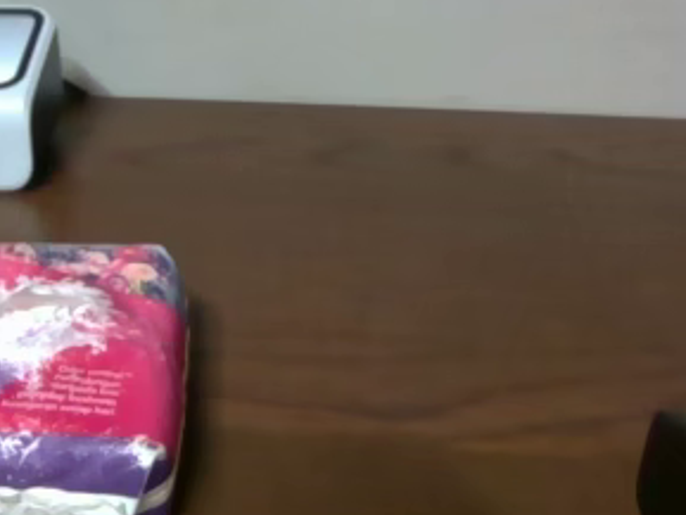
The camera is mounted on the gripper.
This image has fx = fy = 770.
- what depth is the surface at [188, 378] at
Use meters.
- About 0.345 m.
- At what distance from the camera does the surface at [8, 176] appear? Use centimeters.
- The depth is 45.7 cm.
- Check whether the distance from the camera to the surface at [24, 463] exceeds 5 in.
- yes
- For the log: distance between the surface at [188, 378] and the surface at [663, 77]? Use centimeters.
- Around 44.0 cm.
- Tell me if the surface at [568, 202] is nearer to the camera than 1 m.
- yes
